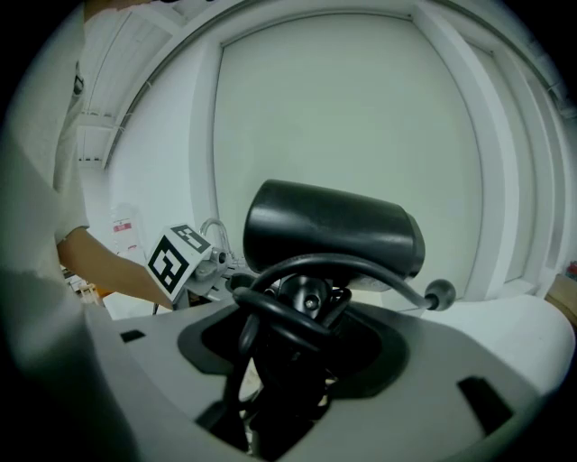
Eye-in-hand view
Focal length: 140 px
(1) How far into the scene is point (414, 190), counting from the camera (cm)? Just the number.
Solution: 46.9
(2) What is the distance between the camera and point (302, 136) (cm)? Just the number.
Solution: 56.8
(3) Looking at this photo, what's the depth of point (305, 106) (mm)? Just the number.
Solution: 531
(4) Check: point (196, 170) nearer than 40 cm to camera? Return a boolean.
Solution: false
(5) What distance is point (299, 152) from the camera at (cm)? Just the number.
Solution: 58.7
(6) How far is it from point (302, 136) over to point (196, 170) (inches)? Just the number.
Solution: 23.9
